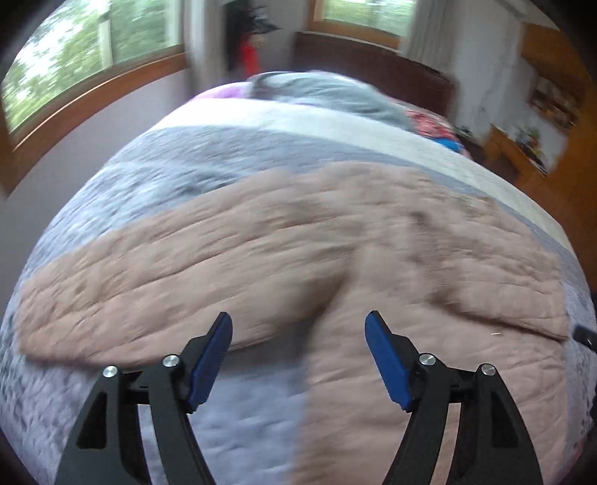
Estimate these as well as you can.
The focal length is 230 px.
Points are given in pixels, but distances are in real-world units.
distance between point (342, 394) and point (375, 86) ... 104.9 inches
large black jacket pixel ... No large black jacket visible
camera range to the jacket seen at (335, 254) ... 8.2 inches
